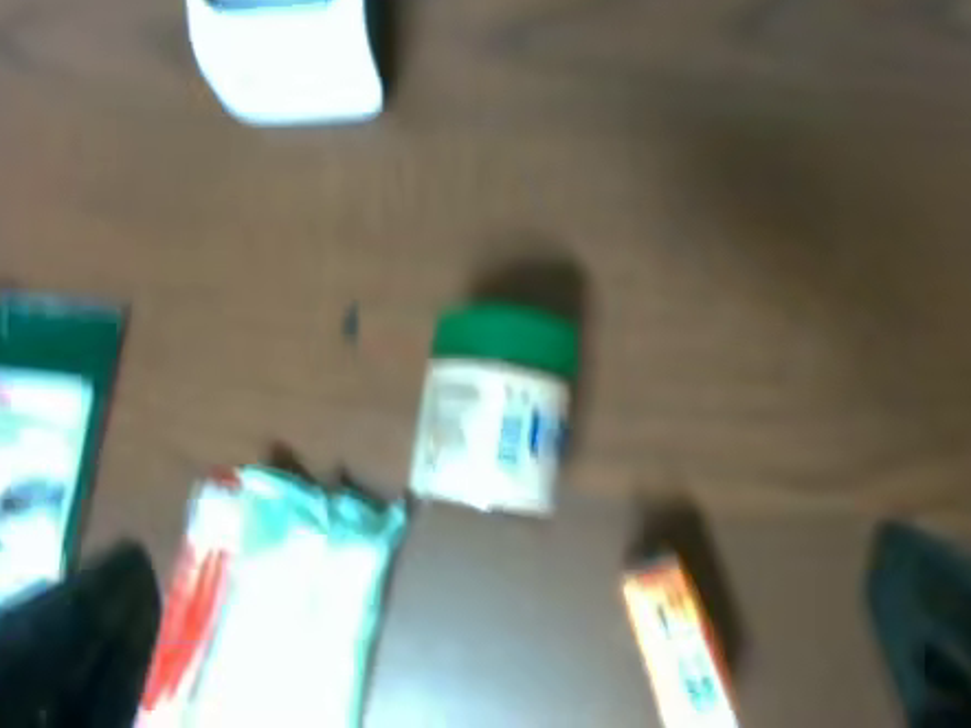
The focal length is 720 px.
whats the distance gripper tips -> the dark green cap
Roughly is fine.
8 inches

